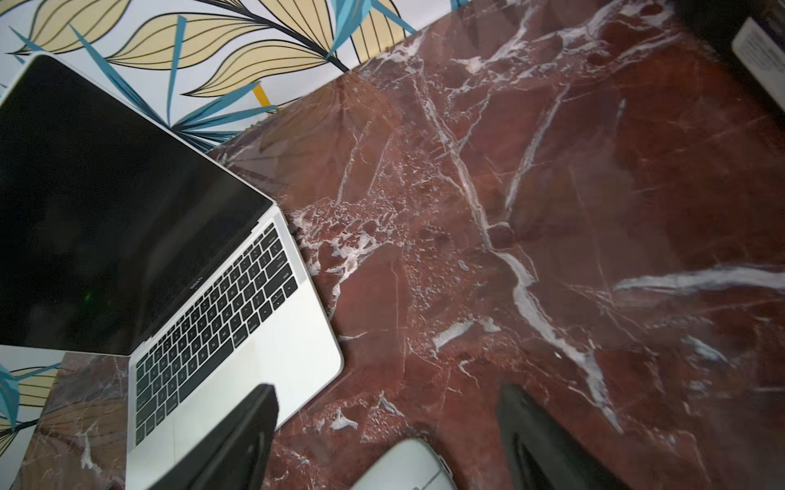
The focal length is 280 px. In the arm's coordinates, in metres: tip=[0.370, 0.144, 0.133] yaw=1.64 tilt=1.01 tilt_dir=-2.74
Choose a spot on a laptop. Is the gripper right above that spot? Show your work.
Laptop: pixel (153, 268)
Going straight down, the gripper lands at: (467, 393)
Gap right in the picture ~ -0.343 m
Gap up in the picture ~ 0.122 m
Picture right, in the arm's axes = (cos(yaw), sin(yaw)) = (cos(1.64), sin(1.64)) = (-0.069, 0.998)
Picture up, in the arm's axes = (-sin(yaw), cos(yaw)) = (-0.998, -0.069)
Move = gap right * picture right + gap up * picture up = -0.343 * (-0.069, 0.998) + 0.122 * (-0.998, -0.069) = (-0.098, -0.351) m
Goal = tip + move = (0.370, 0.144) + (-0.098, -0.351) = (0.272, -0.207) m
Length of the move = sqrt((-0.098)**2 + (-0.351)**2) = 0.364 m
Lined up (within 0.02 m)? 0.364 >= 0.02, so no
